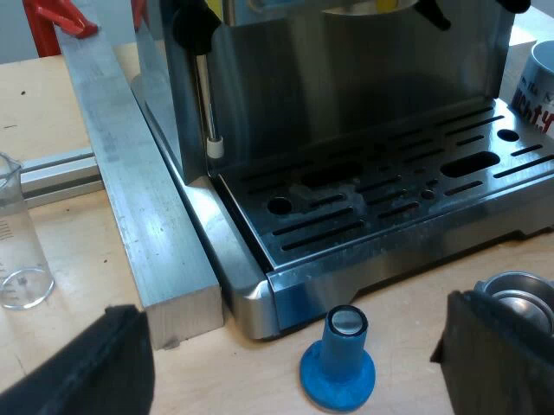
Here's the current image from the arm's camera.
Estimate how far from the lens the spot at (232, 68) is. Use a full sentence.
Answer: The distance from the camera to the spot at (232, 68) is 14.6 inches.
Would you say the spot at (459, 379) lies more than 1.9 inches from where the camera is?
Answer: Yes
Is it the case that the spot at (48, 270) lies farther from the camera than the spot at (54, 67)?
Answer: No
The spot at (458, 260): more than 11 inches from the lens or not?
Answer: Yes
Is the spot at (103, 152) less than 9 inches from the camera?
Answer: No
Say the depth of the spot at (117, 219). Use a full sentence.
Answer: From where the picture was taken, the spot at (117, 219) is about 15.4 inches away.
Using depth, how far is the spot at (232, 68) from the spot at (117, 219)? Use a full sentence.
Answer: Taking depth into account, the spot at (232, 68) and the spot at (117, 219) are 5.5 inches apart.
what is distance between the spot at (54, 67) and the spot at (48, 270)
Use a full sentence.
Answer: Between the spot at (54, 67) and the spot at (48, 270), the distance is 13.9 inches.
